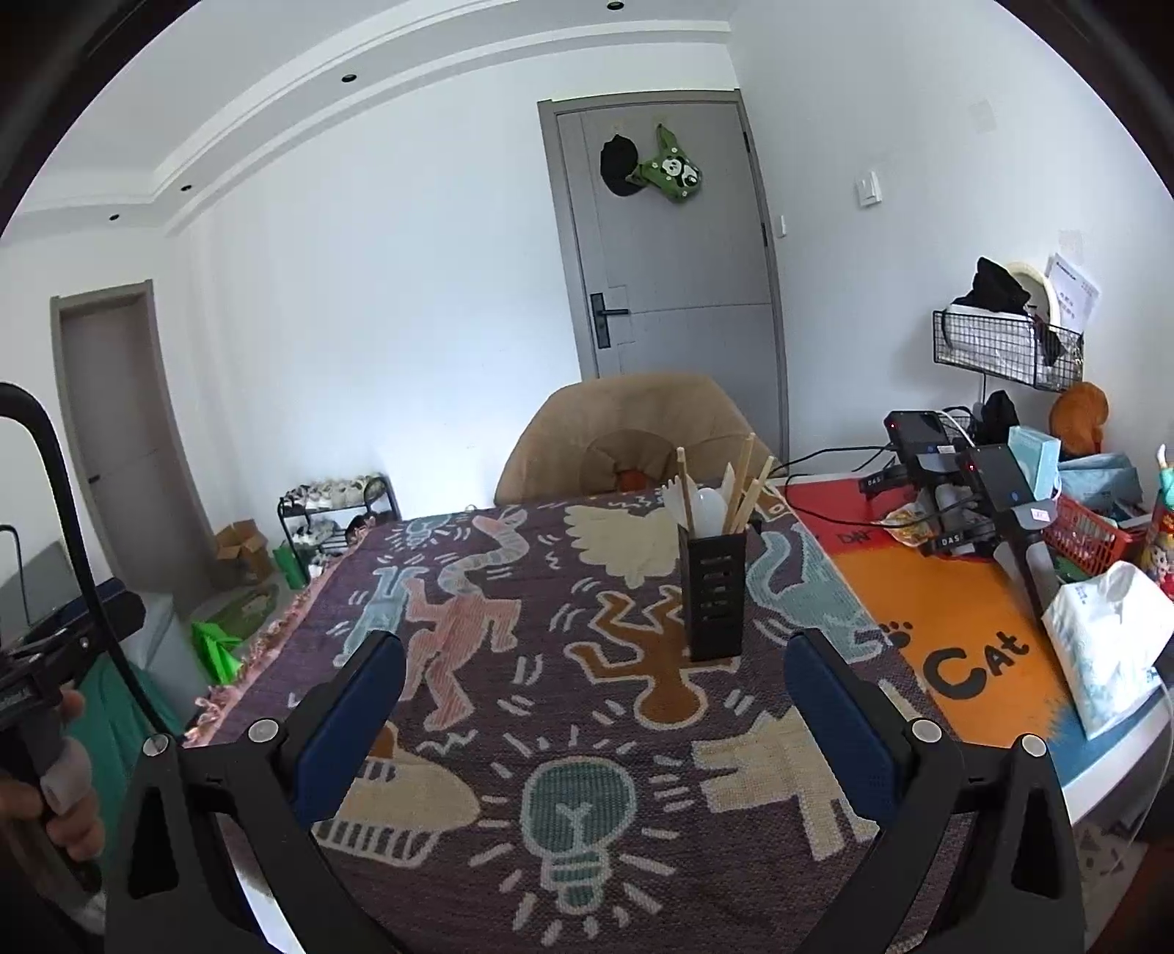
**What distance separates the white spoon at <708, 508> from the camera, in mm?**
approximately 324 mm

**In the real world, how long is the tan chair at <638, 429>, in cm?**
approximately 47 cm

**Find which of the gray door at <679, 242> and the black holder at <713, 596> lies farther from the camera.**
the gray door

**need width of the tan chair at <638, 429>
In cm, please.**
approximately 21 cm

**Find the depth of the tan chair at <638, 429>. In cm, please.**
approximately 90 cm

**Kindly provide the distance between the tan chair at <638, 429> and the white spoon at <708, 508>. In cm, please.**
approximately 60 cm

